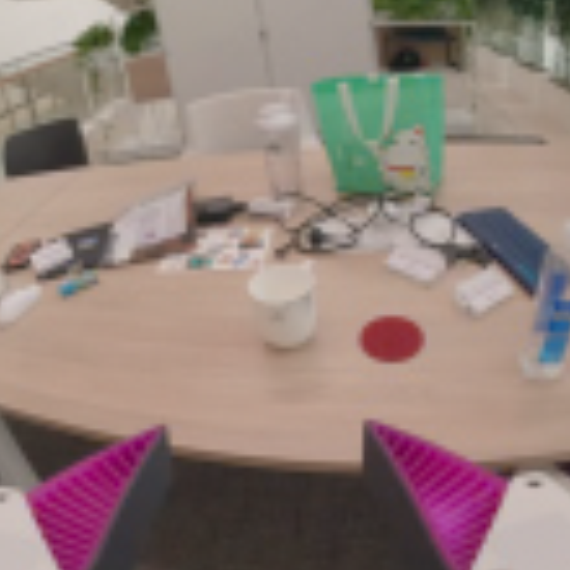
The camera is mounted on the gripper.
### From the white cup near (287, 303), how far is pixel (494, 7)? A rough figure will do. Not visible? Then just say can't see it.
My estimate is 5.0 metres.

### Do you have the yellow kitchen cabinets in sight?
No

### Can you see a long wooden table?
Yes

